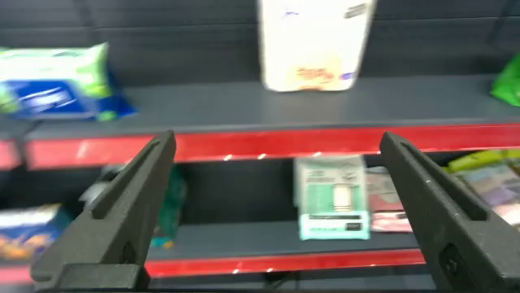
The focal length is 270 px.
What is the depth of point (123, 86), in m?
0.491
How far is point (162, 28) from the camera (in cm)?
57.7
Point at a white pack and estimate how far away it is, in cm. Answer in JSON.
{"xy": [315, 42], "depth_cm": 39.6}
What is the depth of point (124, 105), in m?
0.413
